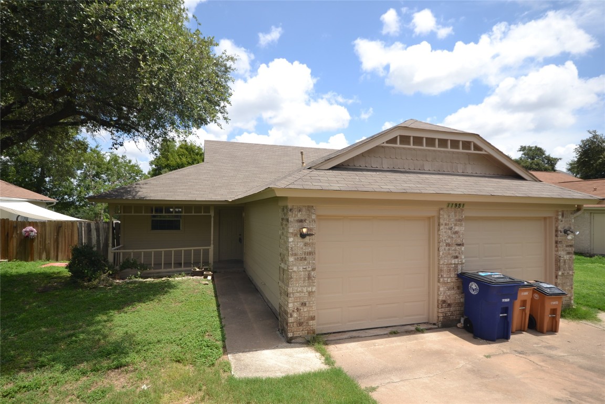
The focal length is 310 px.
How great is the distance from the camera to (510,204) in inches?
275

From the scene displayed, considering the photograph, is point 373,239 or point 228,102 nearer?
point 373,239

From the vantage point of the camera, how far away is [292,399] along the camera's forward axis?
3.78m

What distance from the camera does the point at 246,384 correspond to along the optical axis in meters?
4.12

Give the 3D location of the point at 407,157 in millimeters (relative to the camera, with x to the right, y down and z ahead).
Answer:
(2529, -1084, 7477)

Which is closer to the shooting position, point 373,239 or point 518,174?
point 373,239

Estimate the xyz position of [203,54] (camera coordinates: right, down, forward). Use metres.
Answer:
(-3.04, -4.53, 9.52)

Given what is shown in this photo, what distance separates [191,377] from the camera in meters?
4.25

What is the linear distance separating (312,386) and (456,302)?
3.97 m

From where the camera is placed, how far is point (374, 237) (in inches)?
247

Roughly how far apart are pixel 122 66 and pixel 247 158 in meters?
8.52

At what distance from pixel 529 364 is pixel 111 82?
10.3m

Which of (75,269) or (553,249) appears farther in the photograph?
(75,269)

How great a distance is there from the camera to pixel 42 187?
2819 cm

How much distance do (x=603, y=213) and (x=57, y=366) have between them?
72.0 feet

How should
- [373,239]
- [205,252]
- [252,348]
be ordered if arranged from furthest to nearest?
[205,252] → [373,239] → [252,348]

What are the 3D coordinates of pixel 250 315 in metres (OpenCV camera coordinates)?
(-1.17, 2.54, 6.91)

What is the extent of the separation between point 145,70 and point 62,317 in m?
5.89

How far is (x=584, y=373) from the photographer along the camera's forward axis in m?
4.64

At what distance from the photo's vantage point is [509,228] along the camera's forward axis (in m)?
7.29

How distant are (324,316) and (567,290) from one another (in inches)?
242

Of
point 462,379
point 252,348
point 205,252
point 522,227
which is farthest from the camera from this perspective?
point 205,252

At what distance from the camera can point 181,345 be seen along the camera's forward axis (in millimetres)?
5238
